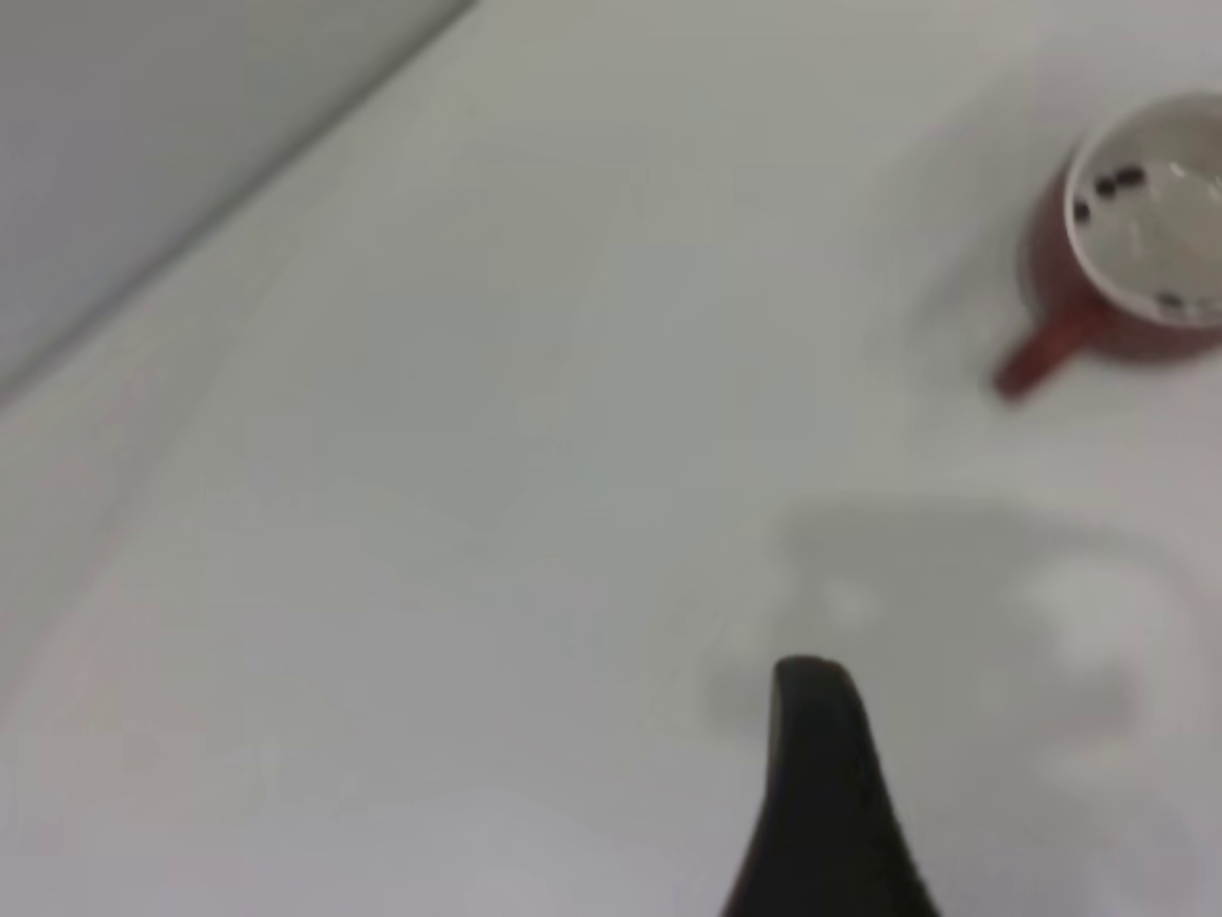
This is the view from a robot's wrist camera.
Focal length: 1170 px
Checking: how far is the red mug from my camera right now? 44.3 cm
